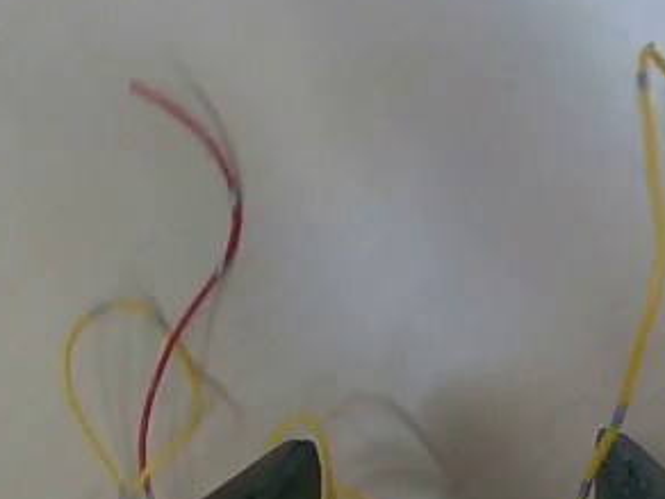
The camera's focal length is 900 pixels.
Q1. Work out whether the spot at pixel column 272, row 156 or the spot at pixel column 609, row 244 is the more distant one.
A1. Of the two, the spot at pixel column 272, row 156 and the spot at pixel column 609, row 244, the farther is the spot at pixel column 272, row 156.

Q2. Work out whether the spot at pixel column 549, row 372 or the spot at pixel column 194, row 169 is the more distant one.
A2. Of the two, the spot at pixel column 549, row 372 and the spot at pixel column 194, row 169, the farther is the spot at pixel column 194, row 169.

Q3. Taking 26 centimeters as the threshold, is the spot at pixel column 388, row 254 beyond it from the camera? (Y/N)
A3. N

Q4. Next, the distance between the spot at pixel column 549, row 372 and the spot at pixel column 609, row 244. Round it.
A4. The Euclidean distance from the spot at pixel column 549, row 372 to the spot at pixel column 609, row 244 measures 3 centimeters.

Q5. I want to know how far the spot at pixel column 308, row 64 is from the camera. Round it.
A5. The z-distance from the camera to the spot at pixel column 308, row 64 is 18 centimeters.

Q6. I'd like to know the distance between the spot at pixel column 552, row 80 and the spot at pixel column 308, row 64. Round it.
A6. The actual distance between the spot at pixel column 552, row 80 and the spot at pixel column 308, row 64 is close to 5 centimeters.

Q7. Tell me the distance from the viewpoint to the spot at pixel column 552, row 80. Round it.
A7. The spot at pixel column 552, row 80 lies at roughly 16 centimeters from the camera.

